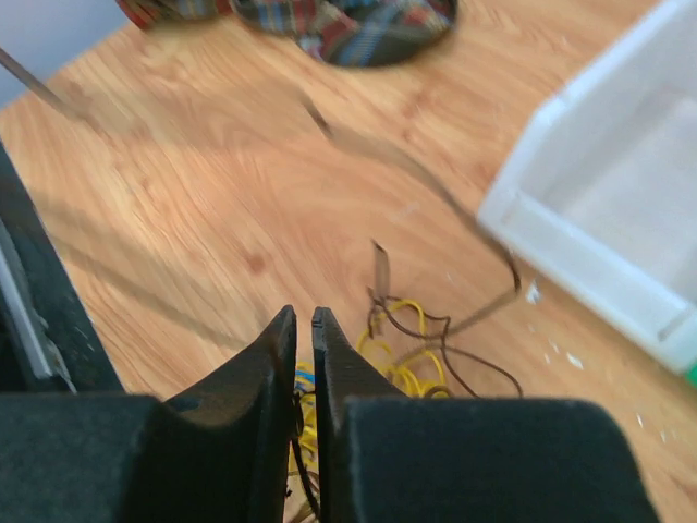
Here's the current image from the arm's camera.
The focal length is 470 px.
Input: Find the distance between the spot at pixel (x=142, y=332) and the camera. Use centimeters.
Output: Close to 30.7 cm.
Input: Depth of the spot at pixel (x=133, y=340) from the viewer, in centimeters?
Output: About 30.6 cm from the camera.
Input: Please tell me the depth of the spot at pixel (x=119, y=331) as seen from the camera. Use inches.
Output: Looks like 12.2 in.
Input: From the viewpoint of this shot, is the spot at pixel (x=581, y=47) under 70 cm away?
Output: yes
